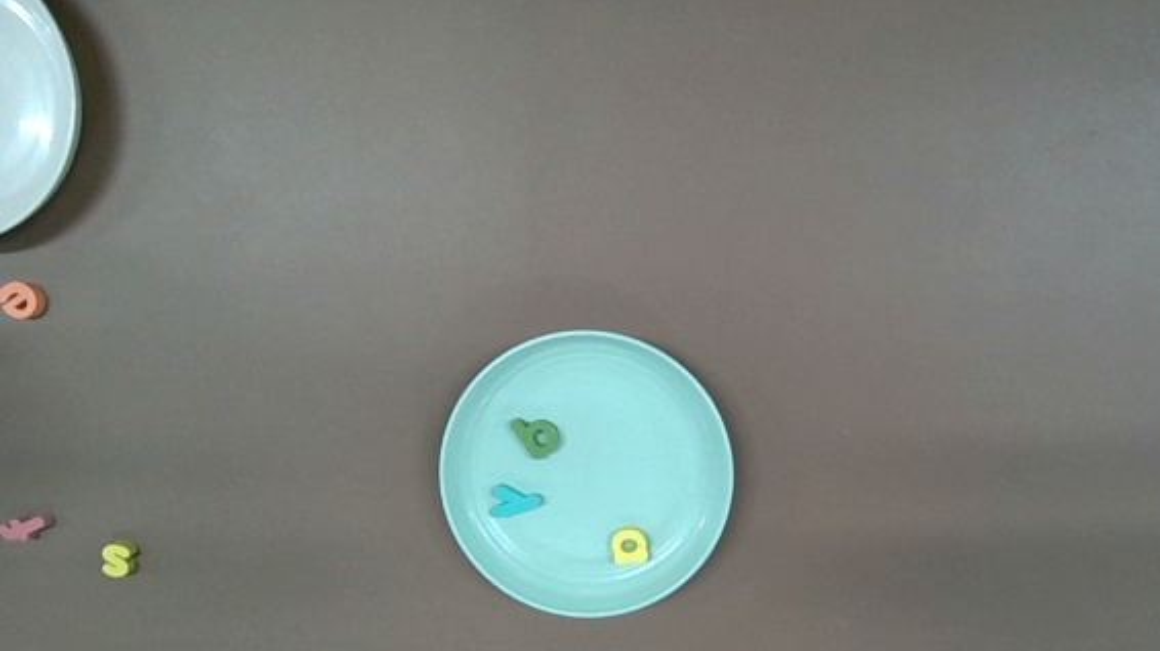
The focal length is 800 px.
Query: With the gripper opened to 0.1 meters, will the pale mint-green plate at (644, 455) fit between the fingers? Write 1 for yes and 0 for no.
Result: 0
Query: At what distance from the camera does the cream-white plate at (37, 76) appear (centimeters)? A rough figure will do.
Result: 52 centimeters
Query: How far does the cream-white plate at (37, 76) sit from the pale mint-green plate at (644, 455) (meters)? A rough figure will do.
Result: 0.47 meters
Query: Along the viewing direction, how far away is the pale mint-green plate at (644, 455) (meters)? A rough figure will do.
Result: 0.55 meters
